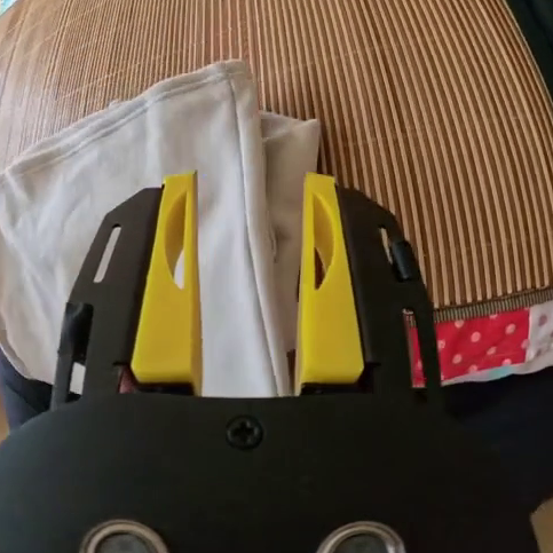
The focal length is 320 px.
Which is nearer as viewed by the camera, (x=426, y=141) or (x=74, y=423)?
(x=74, y=423)

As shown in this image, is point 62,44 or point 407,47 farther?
point 62,44

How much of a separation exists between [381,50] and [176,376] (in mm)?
293

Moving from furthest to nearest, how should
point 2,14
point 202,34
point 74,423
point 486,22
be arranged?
point 2,14 > point 202,34 > point 486,22 > point 74,423

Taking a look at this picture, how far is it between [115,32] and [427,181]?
0.466 metres

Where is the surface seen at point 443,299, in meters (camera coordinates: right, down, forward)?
(0.123, 0.022, 0.226)

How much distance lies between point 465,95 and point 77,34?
0.588 metres

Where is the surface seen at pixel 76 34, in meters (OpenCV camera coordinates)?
(-0.347, -0.394, 0.374)

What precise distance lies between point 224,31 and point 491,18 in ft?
0.923

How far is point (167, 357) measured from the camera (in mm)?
68

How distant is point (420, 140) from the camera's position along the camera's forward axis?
0.744 ft

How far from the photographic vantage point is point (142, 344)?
0.069 metres

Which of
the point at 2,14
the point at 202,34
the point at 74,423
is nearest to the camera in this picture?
the point at 74,423

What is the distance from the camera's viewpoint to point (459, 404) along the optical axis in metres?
0.286

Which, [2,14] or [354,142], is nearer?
[354,142]

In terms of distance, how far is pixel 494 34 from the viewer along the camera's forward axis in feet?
0.645

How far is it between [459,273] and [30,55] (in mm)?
805

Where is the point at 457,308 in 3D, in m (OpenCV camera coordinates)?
(0.134, 0.030, 0.225)

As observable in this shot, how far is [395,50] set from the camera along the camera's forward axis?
0.742 feet

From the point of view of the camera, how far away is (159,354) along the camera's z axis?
0.068 meters

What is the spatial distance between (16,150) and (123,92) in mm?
285

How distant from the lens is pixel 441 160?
223mm

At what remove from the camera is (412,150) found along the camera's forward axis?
0.229 m
